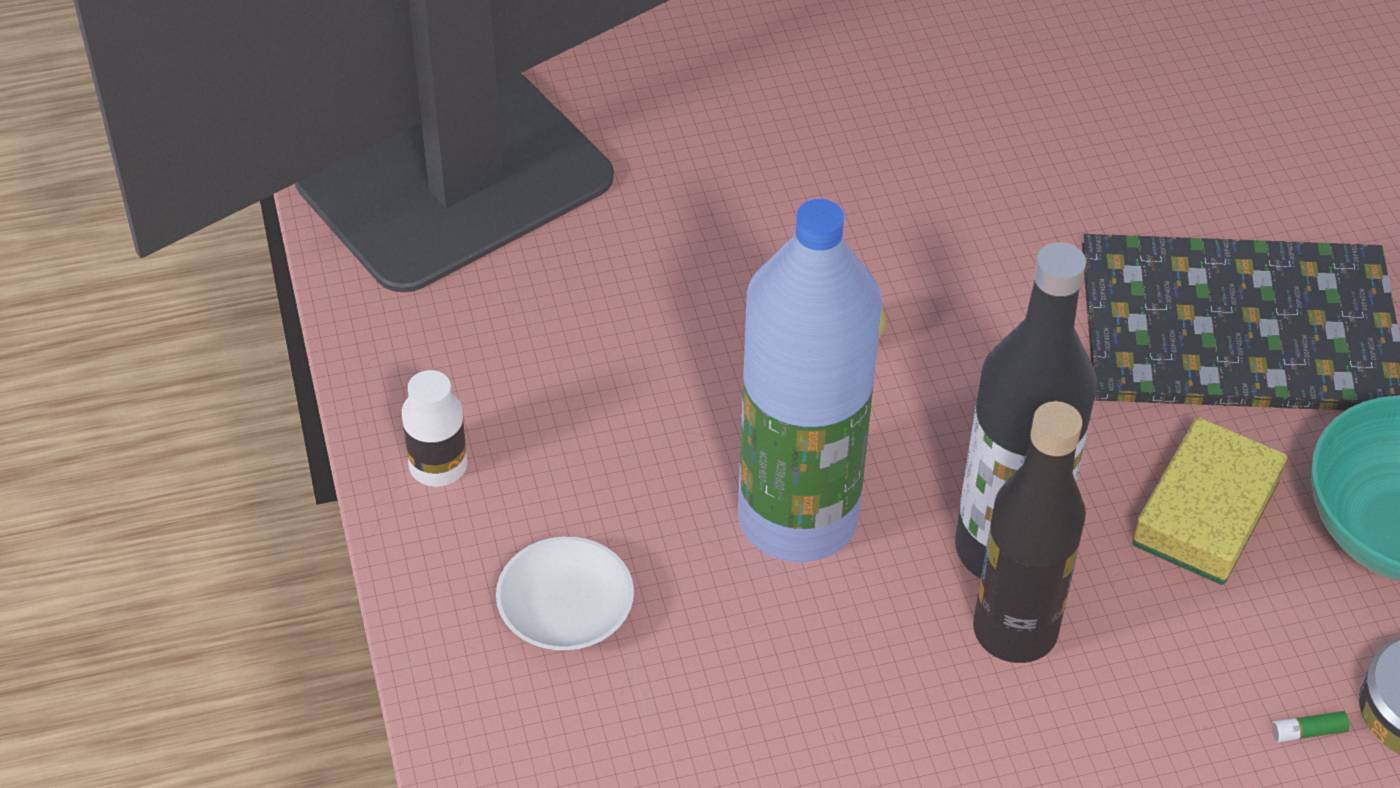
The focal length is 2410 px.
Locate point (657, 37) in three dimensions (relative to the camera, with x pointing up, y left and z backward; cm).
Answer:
(30.5, 3.6, -206.3)

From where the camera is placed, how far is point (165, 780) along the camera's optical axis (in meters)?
2.33

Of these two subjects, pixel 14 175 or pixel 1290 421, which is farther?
pixel 14 175

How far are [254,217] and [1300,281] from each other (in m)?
1.35

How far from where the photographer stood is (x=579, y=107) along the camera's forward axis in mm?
2008

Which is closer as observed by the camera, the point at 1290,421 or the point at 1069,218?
the point at 1290,421

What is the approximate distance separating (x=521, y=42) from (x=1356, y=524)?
2.397 feet

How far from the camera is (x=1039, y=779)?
160.7cm

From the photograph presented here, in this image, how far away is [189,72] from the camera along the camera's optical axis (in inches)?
66.51

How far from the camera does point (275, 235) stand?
221.9 cm

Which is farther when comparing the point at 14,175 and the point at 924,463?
the point at 14,175

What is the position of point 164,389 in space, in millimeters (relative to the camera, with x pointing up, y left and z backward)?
(5, 584, -2633)

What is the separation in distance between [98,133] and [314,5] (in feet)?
4.07

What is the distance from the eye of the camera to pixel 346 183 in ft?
6.35

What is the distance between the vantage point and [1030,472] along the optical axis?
153.3cm

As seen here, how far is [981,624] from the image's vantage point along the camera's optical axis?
1.66m

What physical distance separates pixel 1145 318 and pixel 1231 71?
12.16 inches
